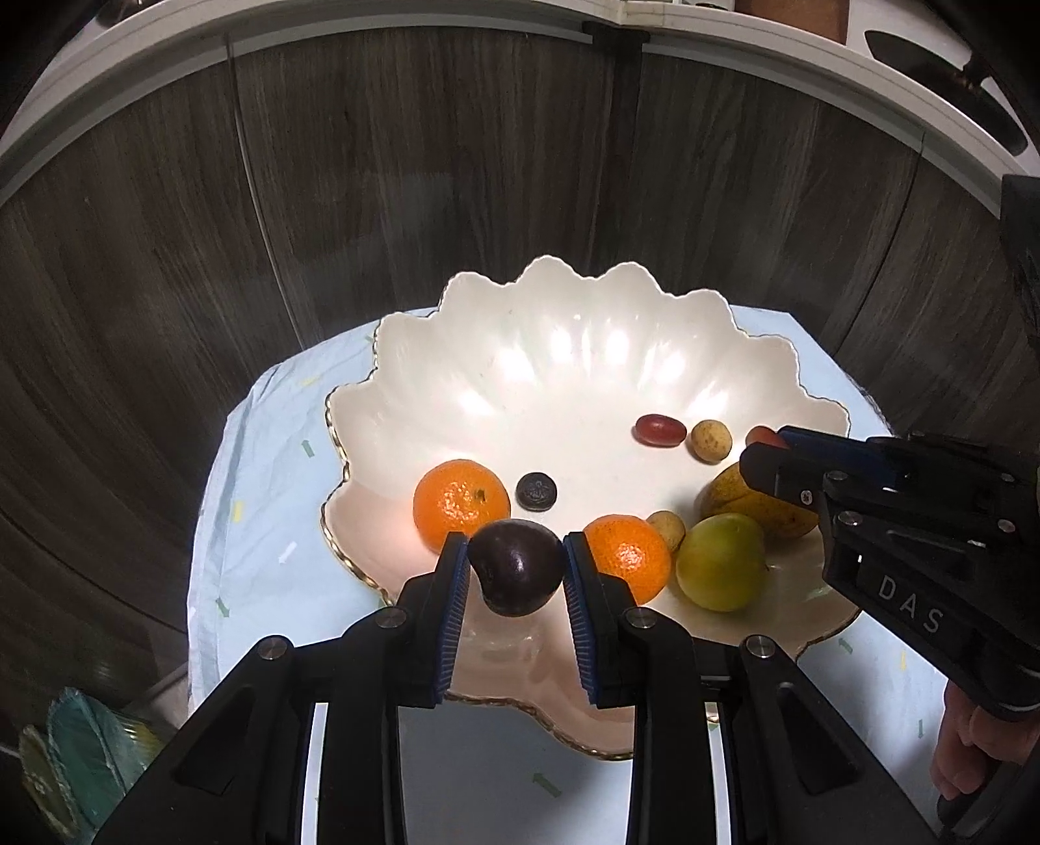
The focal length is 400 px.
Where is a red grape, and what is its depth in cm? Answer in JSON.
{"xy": [661, 431], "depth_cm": 22.7}
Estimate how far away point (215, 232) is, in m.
0.21
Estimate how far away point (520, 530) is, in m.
0.11
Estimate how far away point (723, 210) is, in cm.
36.7
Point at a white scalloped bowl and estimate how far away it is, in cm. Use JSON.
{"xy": [551, 352], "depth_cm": 26.2}
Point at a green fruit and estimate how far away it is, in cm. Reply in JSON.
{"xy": [721, 563], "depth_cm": 14.9}
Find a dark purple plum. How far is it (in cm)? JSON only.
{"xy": [517, 569], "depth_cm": 10.2}
